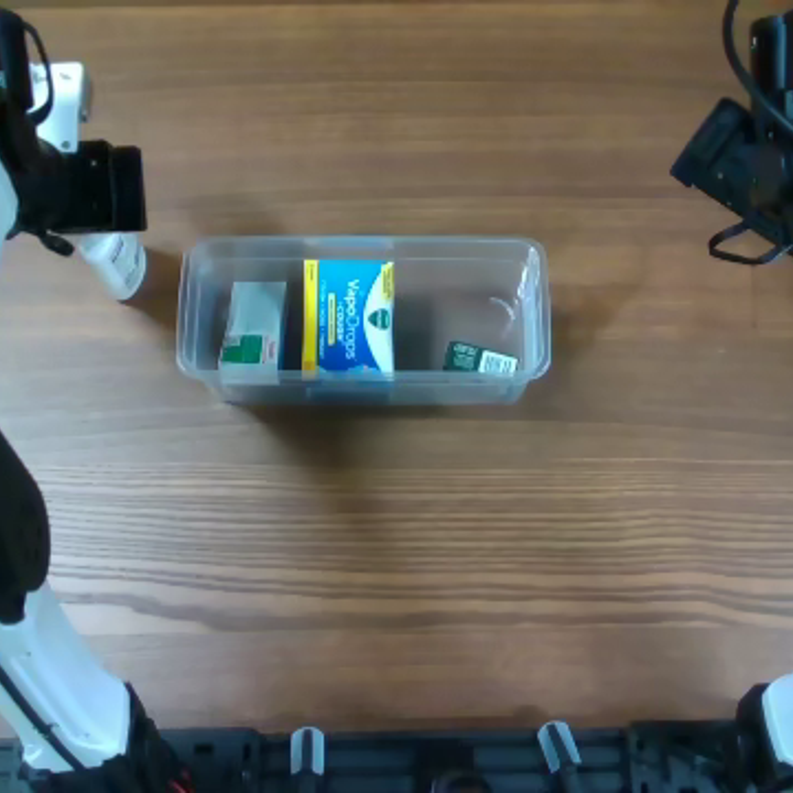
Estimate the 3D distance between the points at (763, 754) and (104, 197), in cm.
62.5
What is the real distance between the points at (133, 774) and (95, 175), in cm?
43.5
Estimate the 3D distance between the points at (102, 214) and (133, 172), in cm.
4.8
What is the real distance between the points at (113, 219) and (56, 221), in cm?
4.2
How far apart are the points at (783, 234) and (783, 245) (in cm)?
1.0
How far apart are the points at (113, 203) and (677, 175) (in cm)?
43.3
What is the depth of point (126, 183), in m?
0.783
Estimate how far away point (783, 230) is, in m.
0.742
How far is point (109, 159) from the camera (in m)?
0.762
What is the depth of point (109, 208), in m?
0.764
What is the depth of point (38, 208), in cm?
71.2
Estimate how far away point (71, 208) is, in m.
0.753
